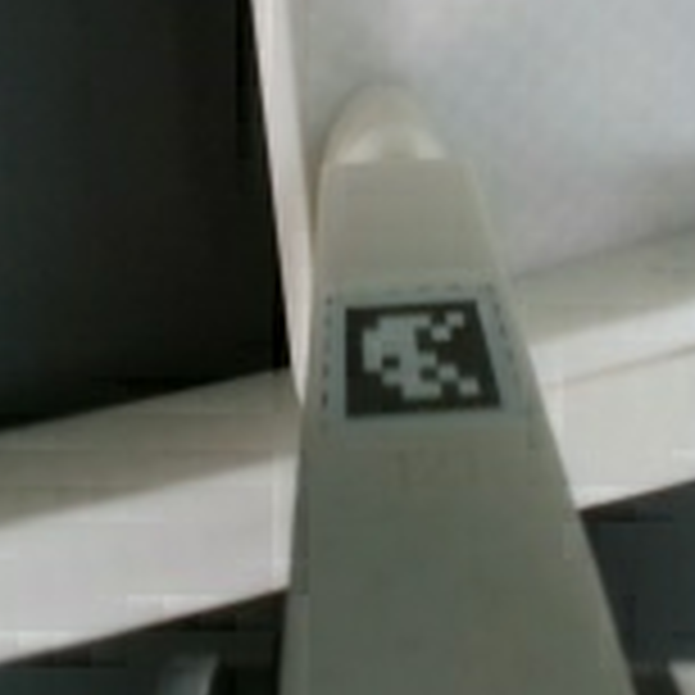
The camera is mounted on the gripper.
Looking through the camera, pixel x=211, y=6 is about 6.9 in away.
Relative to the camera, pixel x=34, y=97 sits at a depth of 7.0 in.
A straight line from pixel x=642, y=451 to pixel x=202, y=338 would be 4.6 in long.
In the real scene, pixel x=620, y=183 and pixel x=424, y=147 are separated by 2.4 in, point to point.
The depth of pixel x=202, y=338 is 7.7 in.
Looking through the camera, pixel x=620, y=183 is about 7.5 in away.
